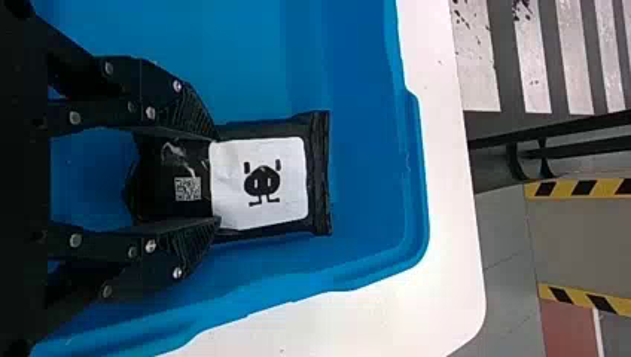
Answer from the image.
camera to the point at x=466, y=82 distance pls
1.76 m.
Need to know how much deeper the point at x=527, y=252 is than the point at x=284, y=278.
1.81 m.
Distance between the point at x=284, y=278 and the point at x=527, y=252 please
2.27 m.
Determine whether the point at x=557, y=217 is positioned at a distance of less than 1 m from the camera. True or false?
False.
